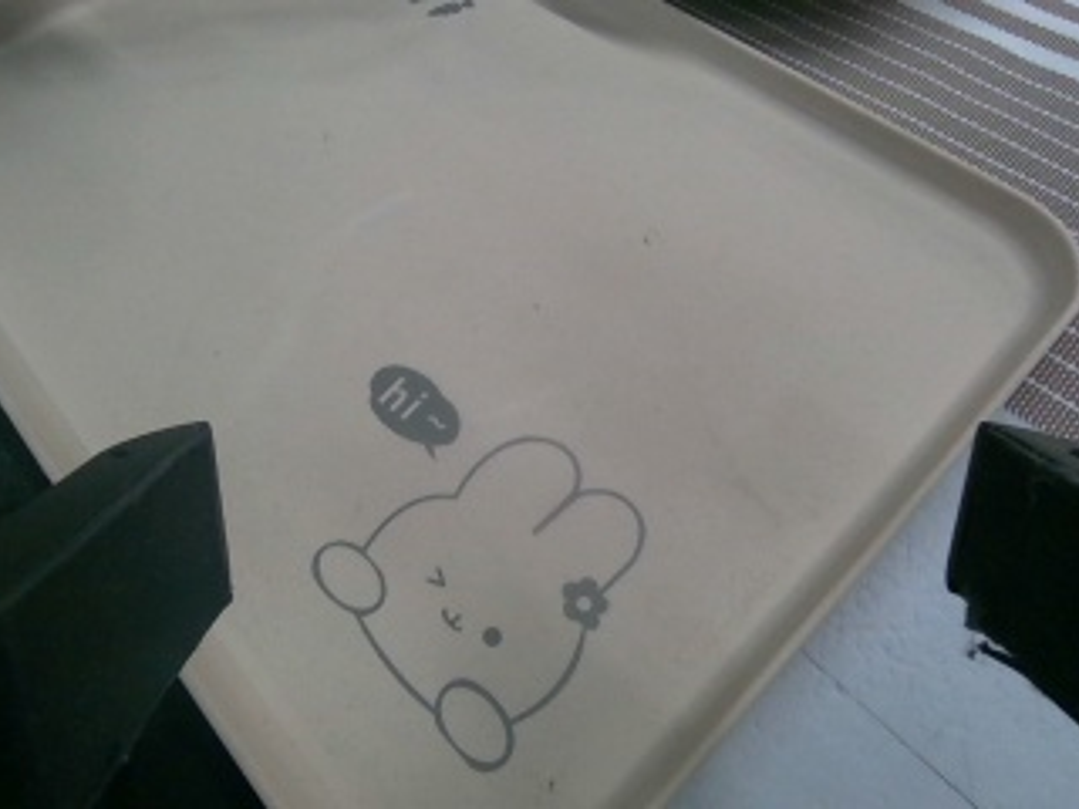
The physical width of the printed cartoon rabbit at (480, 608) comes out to 71mm.
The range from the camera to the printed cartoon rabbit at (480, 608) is 179mm.
